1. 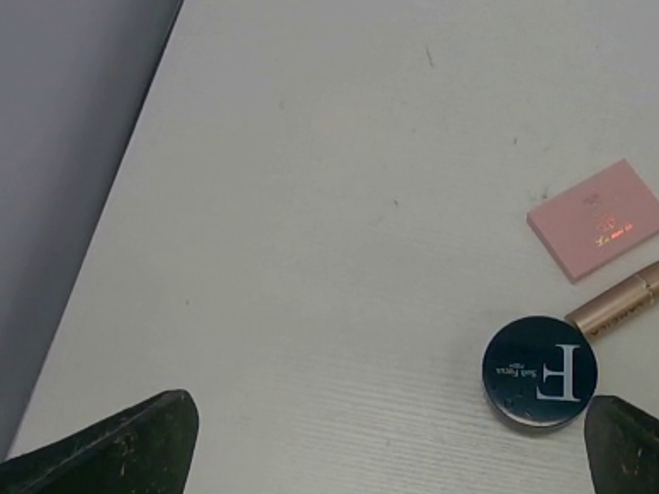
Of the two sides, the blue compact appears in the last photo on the right.
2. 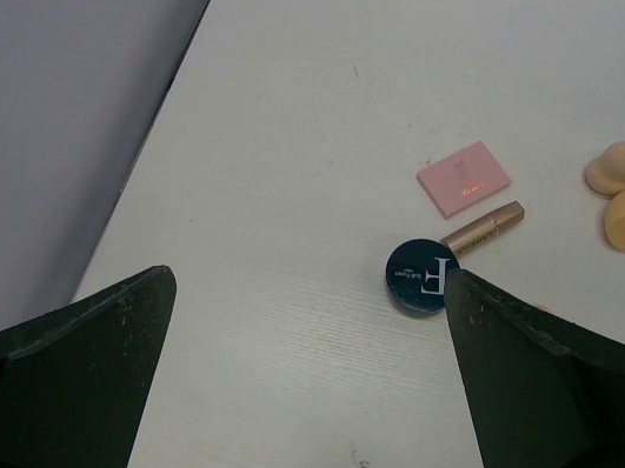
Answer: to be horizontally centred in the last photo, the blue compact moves left.
